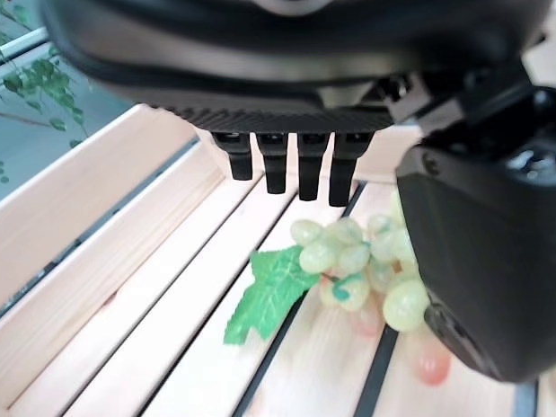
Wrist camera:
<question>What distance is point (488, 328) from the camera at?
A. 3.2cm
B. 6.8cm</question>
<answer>B. 6.8cm</answer>
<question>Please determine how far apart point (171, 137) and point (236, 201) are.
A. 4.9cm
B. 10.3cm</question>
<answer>B. 10.3cm</answer>
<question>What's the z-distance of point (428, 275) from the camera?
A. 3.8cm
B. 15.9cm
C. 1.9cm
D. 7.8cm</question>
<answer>D. 7.8cm</answer>
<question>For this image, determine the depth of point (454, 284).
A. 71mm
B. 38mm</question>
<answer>A. 71mm</answer>
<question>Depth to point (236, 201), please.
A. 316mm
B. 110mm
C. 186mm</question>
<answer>A. 316mm</answer>
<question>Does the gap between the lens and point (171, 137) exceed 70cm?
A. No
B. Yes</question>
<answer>A. No</answer>
